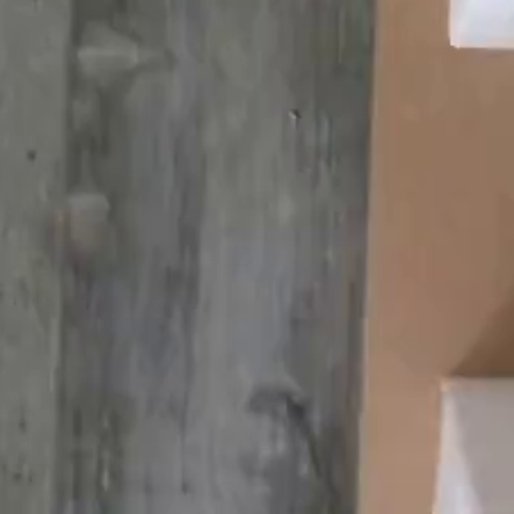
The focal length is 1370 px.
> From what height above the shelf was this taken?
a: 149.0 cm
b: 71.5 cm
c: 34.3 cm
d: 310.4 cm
c
